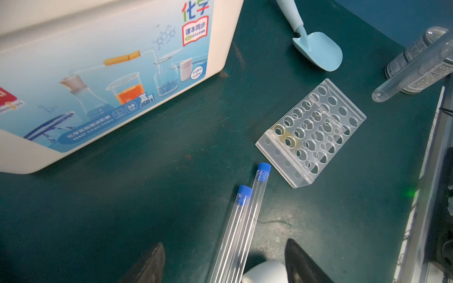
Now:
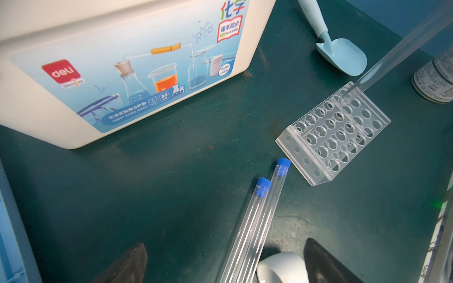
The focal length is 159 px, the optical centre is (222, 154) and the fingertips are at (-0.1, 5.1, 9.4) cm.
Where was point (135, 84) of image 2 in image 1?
[92, 99]
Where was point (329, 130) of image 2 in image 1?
[307, 131]
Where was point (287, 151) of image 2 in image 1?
[267, 154]
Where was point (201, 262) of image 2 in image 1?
[184, 281]
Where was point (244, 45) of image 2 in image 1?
[215, 46]
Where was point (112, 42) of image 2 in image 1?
[49, 57]
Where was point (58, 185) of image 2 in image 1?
[17, 216]
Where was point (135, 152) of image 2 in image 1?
[105, 169]
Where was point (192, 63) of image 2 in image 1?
[157, 69]
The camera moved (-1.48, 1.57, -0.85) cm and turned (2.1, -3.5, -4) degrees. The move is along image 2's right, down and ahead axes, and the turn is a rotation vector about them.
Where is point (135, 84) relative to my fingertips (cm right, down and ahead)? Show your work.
In image 1: (92, 99)
Lens distortion: small
With the camera's turn undone = (92, 99) rotated by (-2.1, 3.5, 4) degrees = (113, 100)
Shift in x = 113 - 135 = -22 px
Pixels from centre = 113 - 222 = -109 px
Depth = (focal length · move right - pixels from centre · move ahead) / shift = (159 · (-1.48) - (-109) · (-0.85)) / (-22) = (-235.32 - 92.65) / (-22) = -327.97 / (-22) = 14.9 cm
Right of the camera ≈ -8.2 cm
Down from the camera ≈ -6.2 cm
Offset = (right, down, depth) - fingertips = (-8.2, -6.2, 14.9) - (-0.1, 5.1, 9.4) = (-8.1, -11.3, 5.5) cm
Would the fingertips close on that exact spot? no
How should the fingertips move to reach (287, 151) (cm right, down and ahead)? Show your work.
In image 1: (267, 154)
Lens distortion: small
With the camera's turn undone = (267, 154) rotated by (-2.1, 3.5, 4) degrees = (277, 163)
Shift in y = 163 - 151 = 12 px
Pixels from centre = 163 - 154 = 9 px
Depth = (focal length · move down - pixels from centre · move ahead) / shift = (159 · 1.57 - 9 · (-0.85)) / 12 = (249.63 - (-7.65)) / 12 = 257.28 / 12 = 21.4 cm
Right of the camera = (x - centre x) · depth / focal length = (287 - 222) · 21.4 / 159 = 8.7 cm
Down from the camera = (y - centre y) · depth / focal length = (151 - 154) · 21.4 / 159 = -0.4 cm
Offset = (right, down, depth) - fingertips = (8.7, -0.4, 21.4) - (-0.1, 5.1, 9.4) = (8.8, -5.5, 12.0) cm
Would the fingertips close on that exact spot? no
